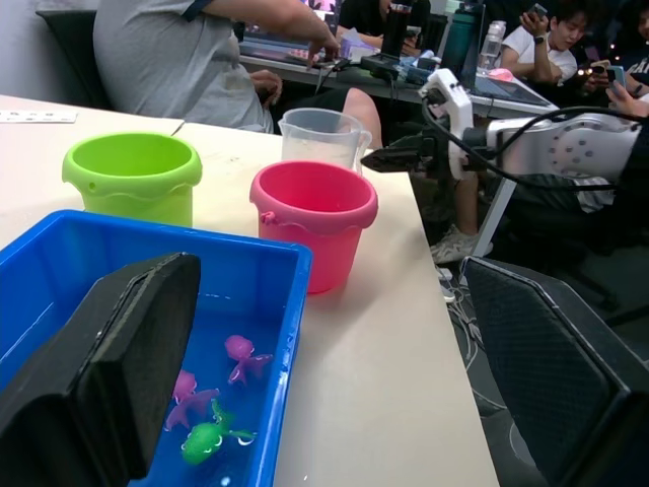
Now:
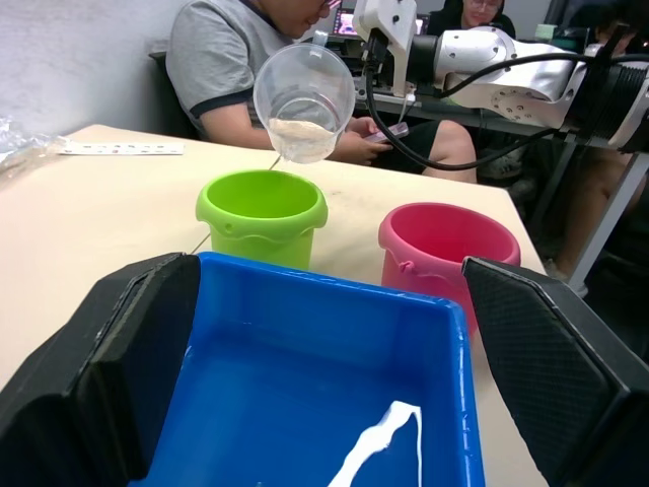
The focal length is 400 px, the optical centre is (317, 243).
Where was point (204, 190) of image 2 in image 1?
[70, 151]
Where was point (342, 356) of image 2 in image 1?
[210, 303]
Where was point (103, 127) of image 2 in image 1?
out of view
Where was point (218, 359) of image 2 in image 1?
hidden
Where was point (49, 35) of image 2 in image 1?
out of view
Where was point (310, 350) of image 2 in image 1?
hidden
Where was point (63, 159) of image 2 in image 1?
out of view
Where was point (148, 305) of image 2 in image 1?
on the gripper
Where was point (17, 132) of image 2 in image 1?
out of view
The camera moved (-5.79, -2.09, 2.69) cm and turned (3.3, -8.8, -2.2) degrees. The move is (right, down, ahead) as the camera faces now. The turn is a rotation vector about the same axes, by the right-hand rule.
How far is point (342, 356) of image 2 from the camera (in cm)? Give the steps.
Same point in image 1: (210, 303)
Lens distortion: small
Without the rotation = (210, 303) rotated by (-3.3, 8.8, 2.2) degrees = (270, 322)
Shift in x = 270 - 342 = -72 px
Pixels from centre = 270 - 317 = -47 px
Depth = (focal length · move right - pixels from centre · move ahead) / shift = (400 · (-5.79) - (-47) · 2.69) / (-72) = (-2316 - (-126.43)) / (-72) = -2189.57 / (-72) = 30.4 cm
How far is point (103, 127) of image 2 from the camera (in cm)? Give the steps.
Same point in image 1: out of view, so can't triangulate
Depth by eye ≈ 80.0 cm
